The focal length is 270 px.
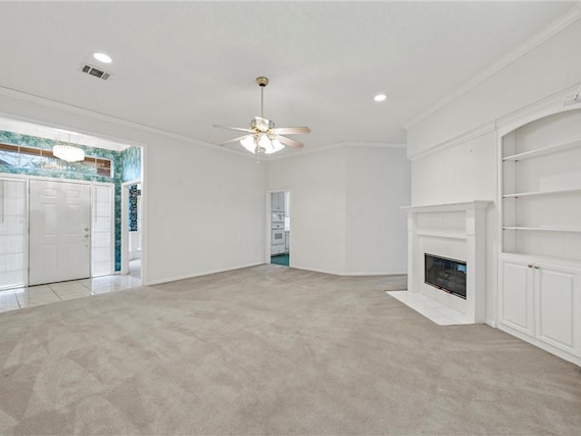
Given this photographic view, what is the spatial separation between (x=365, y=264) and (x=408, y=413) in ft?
14.1

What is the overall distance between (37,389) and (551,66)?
4987 millimetres

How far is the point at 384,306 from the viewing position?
3.73 meters

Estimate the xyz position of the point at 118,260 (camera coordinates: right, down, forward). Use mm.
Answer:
(-3896, 973, 6228)

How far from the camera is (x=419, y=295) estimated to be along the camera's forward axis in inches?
167

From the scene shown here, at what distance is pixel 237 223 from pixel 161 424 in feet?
17.3

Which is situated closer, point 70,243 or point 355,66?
point 355,66

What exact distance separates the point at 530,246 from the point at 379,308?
1840 millimetres

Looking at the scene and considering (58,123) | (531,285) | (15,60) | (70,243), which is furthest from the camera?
(70,243)

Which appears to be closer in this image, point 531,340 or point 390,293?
point 531,340

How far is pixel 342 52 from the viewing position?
2.72 metres

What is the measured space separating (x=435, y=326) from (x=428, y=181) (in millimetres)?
2278

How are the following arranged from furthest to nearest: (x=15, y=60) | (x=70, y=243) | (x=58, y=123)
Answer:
(x=70, y=243)
(x=58, y=123)
(x=15, y=60)

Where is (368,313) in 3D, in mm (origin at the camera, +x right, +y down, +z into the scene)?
(1017, 1247, 3471)

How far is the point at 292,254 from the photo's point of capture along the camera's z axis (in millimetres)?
6845

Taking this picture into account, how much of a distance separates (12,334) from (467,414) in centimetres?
427

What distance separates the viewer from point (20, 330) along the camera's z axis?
3.05 metres

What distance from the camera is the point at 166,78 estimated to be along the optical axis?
3298mm

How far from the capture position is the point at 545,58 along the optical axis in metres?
2.43

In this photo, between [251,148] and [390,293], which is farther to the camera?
[390,293]

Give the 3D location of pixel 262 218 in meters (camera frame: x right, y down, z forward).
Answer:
(-0.75, -0.01, 7.43)

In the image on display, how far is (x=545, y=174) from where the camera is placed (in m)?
2.59

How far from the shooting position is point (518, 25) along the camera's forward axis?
2317 mm
